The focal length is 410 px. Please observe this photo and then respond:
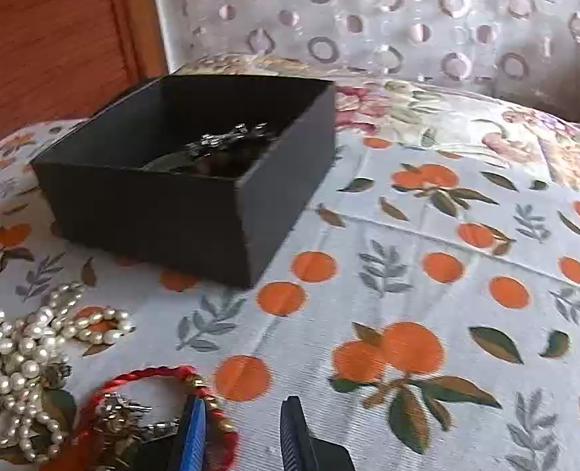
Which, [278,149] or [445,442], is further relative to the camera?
[278,149]

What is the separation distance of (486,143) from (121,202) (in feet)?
3.102

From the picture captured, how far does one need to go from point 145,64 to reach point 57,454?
4.773 feet

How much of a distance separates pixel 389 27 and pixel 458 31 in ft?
1.076

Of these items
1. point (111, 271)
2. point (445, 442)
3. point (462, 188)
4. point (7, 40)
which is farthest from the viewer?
point (7, 40)

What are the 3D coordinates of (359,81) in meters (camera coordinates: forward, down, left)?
(1.227, -0.486, -0.222)

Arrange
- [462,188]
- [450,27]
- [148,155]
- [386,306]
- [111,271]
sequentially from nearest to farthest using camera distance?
[386,306] < [111,271] < [462,188] < [148,155] < [450,27]

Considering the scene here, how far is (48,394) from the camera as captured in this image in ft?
0.460

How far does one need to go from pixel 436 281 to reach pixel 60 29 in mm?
1198

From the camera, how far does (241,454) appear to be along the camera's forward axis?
12.2 centimetres

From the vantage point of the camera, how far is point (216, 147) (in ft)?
0.715

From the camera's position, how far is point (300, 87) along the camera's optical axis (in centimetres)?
24.1

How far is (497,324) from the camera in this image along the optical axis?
0.162 m

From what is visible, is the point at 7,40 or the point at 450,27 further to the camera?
the point at 450,27

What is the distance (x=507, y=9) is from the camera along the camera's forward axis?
4.932 feet

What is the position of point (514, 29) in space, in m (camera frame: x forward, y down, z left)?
(1.545, -0.996, -1.050)

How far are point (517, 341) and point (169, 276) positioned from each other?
16.2 centimetres

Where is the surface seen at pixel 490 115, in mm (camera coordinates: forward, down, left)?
(1051, -360, -573)

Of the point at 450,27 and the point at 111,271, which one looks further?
the point at 450,27

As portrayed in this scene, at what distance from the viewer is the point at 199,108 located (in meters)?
0.273

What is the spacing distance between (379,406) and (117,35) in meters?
1.385

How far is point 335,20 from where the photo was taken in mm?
1849

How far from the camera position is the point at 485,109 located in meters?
1.075
